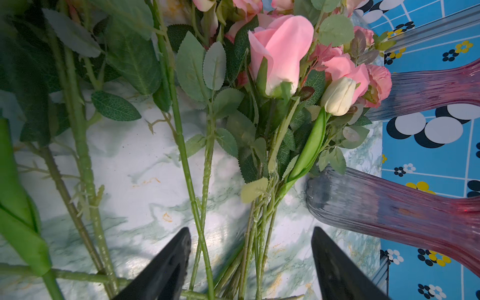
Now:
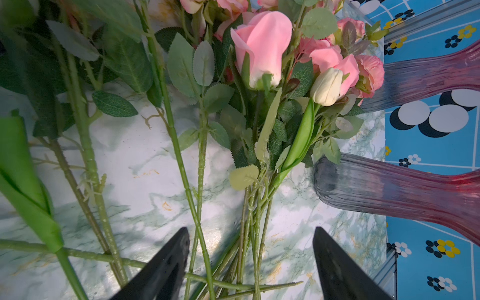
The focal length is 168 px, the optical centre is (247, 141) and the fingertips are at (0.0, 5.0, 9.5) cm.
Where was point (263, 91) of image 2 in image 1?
[280, 99]
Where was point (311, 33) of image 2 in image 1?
[327, 41]
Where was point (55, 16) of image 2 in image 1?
[52, 4]
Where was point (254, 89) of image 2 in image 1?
[269, 96]
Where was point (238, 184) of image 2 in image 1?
[248, 197]
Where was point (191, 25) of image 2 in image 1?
[201, 23]
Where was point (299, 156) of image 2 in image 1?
[306, 166]
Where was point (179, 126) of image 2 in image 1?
[185, 131]
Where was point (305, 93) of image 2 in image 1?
[316, 102]
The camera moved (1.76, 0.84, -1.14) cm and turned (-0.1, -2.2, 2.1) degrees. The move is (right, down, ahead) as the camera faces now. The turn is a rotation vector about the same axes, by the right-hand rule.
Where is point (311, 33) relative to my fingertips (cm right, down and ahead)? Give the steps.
Match in image 1: (327, 41)
Lens distortion: small
Corrected for the turn = (327, 41) rotated by (0.1, 2.2, -2.1) degrees = (331, 36)
Shift in x = 331 - 311 = 20 px
Pixels from centre = 331 - 247 = 84 px
Depth = (focal length · move right - pixels from centre · move ahead) / shift = (168 · 1.76 - 84 · (-1.14)) / 20 = (295.68 - (-95.76)) / 20 = 391.44 / 20 = 19.6 cm
Right of the camera ≈ 7.4 cm
Down from the camera ≈ -11.7 cm
From the fingertips = (right, down, depth) - fingertips = (7.4, -11.7, 19.6) - (0.0, 5.0, 9.5) = (7.4, -16.7, 10.1) cm
Between the fingers? no
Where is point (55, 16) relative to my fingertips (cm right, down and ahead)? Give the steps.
Match in image 1: (52, 4)
Lens distortion: small
Corrected for the turn = (52, 4) rotated by (0.1, 2.2, -2.1) degrees = (62, 16)
Shift in x = 62 - 55 = 7 px, too small to triangulate
Depth ≈ 12.1 cm
Right of the camera ≈ -14.0 cm
Down from the camera ≈ -8.4 cm
From the fingertips = (right, down, depth) - fingertips = (-14.0, -8.4, 12.1) - (0.0, 5.0, 9.5) = (-14.0, -13.4, 2.6) cm
Between the fingers? no
